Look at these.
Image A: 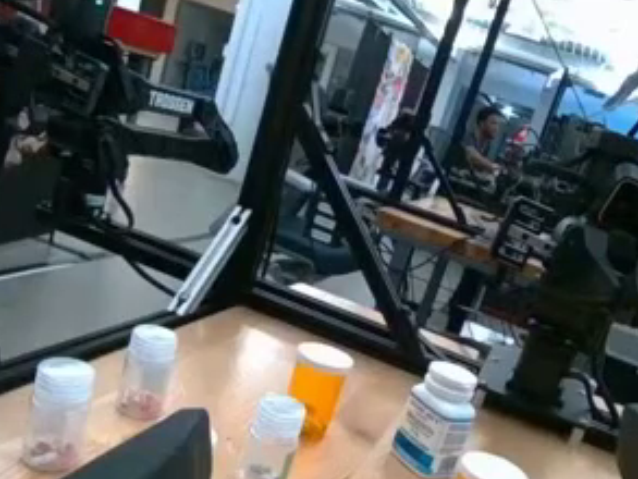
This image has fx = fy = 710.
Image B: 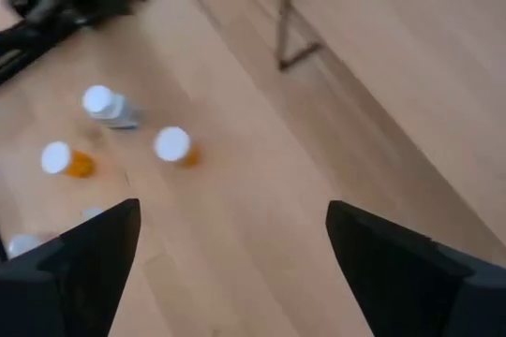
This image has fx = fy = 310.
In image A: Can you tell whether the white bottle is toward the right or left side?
right
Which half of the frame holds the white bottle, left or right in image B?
left
